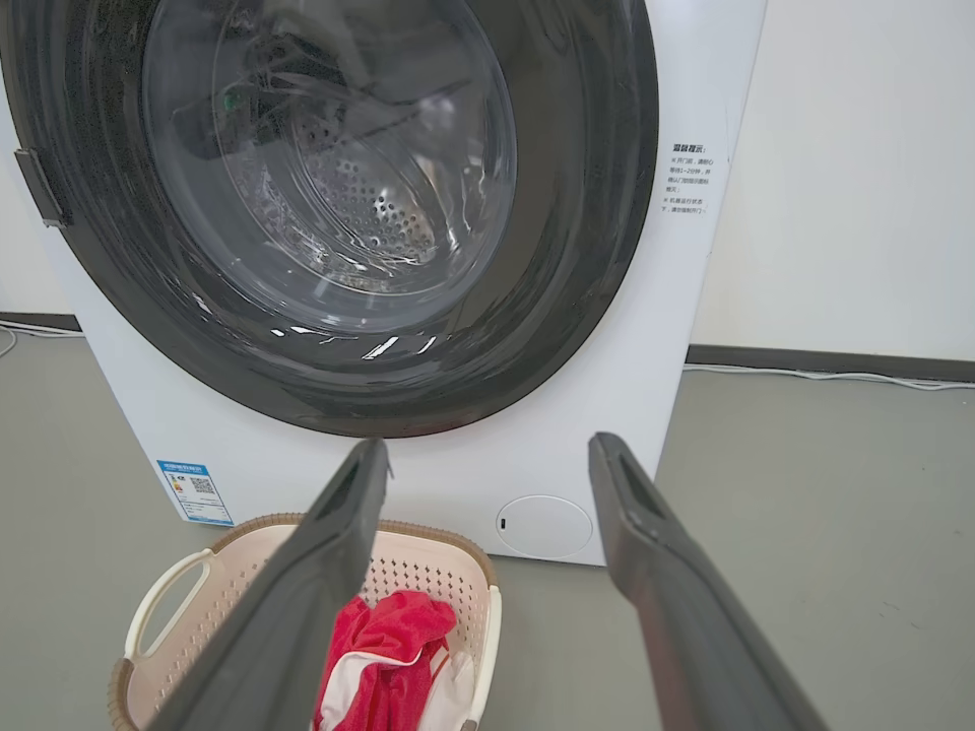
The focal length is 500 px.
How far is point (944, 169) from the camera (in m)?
0.880
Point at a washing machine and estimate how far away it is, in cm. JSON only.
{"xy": [379, 194], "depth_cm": 45.7}
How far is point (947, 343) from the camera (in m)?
1.083
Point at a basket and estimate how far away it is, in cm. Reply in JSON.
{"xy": [428, 559], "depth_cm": 54.4}
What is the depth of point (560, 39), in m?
0.323
